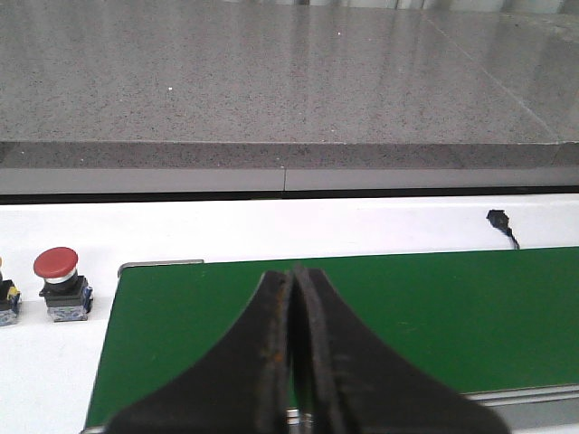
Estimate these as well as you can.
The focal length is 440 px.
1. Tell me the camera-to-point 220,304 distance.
Somewhere near 398 millimetres.
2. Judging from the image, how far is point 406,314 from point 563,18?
approx 1074 millimetres
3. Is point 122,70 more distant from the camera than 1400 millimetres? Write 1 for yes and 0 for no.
0
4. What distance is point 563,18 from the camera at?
Estimated at 1117 millimetres.
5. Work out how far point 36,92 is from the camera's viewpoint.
The camera is 627 millimetres from point 36,92.
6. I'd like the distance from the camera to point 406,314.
About 400 millimetres from the camera.
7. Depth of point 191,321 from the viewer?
382 millimetres, roughly.
